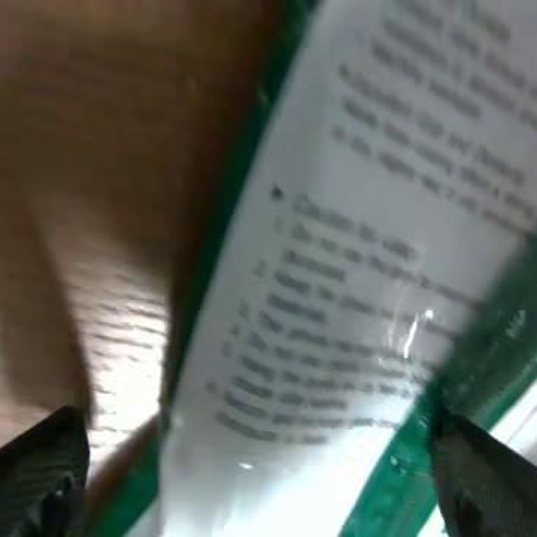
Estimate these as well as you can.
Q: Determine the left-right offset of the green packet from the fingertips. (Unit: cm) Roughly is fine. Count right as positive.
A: +3
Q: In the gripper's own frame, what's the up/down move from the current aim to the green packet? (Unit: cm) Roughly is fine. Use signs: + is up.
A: +5
